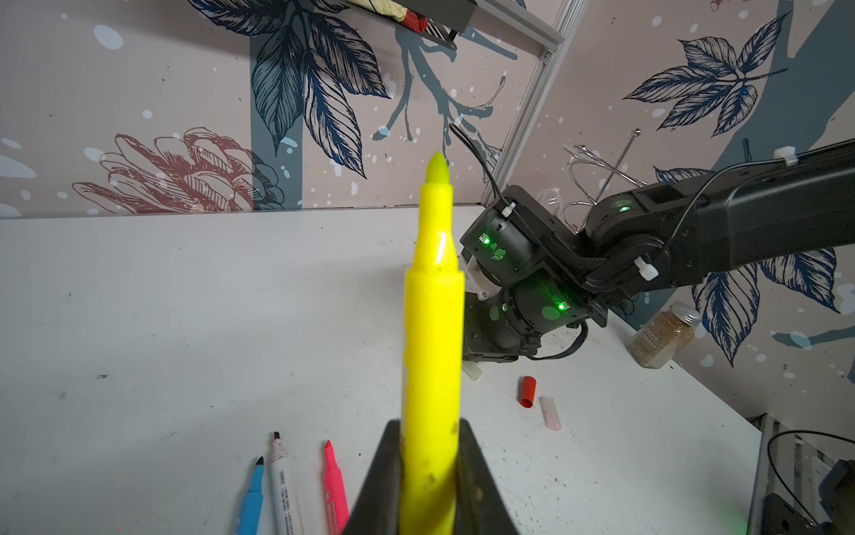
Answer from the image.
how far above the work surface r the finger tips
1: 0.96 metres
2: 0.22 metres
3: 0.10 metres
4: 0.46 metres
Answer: 2
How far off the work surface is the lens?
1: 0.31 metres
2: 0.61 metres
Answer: 1
